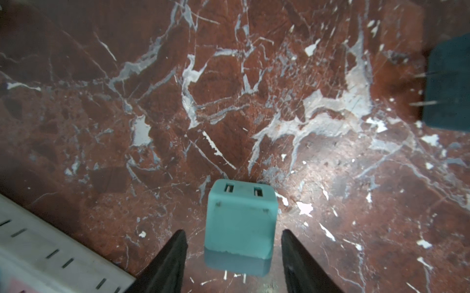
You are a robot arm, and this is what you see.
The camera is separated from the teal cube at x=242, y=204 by 9.1 cm.
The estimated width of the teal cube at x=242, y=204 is 3.9 cm.
